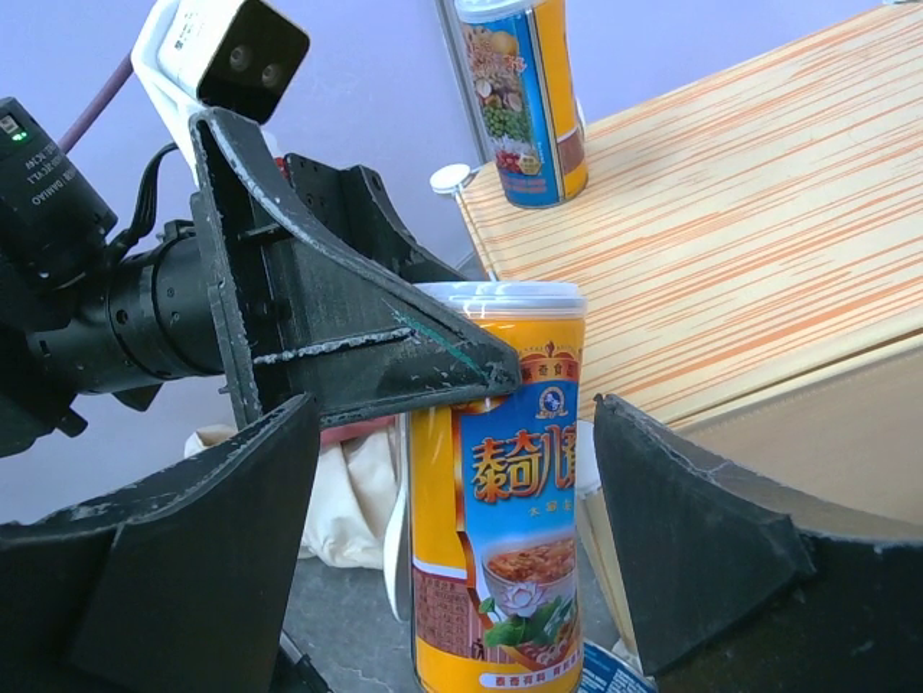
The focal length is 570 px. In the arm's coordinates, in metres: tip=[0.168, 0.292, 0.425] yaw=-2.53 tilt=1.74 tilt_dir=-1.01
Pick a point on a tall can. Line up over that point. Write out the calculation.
Tall can: at (498, 493)
Where the gripper would land: (492, 495)
Gap right in the image ≈ 0.003 m
Gap up in the image ≈ 0.002 m
Image right, in the arm's axes = (cos(yaw), sin(yaw)) = (cos(-2.53), sin(-2.53)) = (-0.819, -0.574)
Image up, in the arm's axes = (-sin(yaw), cos(yaw)) = (0.574, -0.819)
Move = gap right × image right + gap up × image up = 0.003 × (-0.819, -0.574) + 0.002 × (0.574, -0.819) = (-0.001, -0.003) m
Goal = tip + move = (0.168, 0.292) + (-0.001, -0.003) = (0.167, 0.289) m
Length of the move = √((-0.001)² + (-0.003)²) = 0.003 m
Lined up before the move (within 0.02 m)? 0.003 < 0.02, so yes
